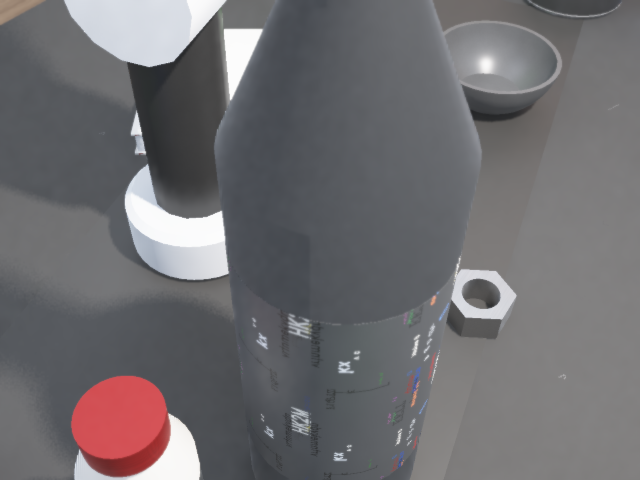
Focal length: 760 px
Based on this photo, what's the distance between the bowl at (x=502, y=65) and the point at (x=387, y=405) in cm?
About 36.1 cm
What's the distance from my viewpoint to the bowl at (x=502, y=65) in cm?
About 54.9 cm
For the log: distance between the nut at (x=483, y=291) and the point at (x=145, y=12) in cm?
About 22.4 cm
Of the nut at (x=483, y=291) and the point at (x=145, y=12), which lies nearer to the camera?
The point at (x=145, y=12)
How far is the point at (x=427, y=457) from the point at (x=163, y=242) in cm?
About 17.2 cm
